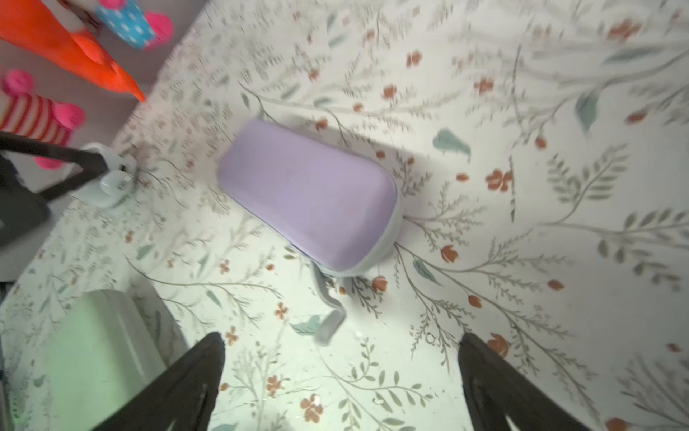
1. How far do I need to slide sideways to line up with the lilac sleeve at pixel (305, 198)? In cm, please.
2.8 to the left
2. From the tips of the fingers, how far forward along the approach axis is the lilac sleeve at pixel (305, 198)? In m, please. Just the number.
0.100
